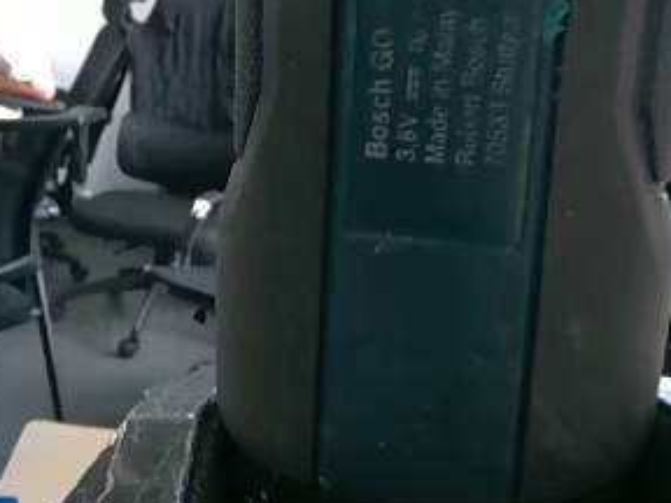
Q: If I'm looking through this camera, how far away is point x=408, y=327?
A: around 0.067 m
Q: So how far away from us is point x=471, y=238 in this picture?
A: around 0.065 m
Q: Point x=641, y=436 from point x=588, y=17, distance?
A: around 0.035 m
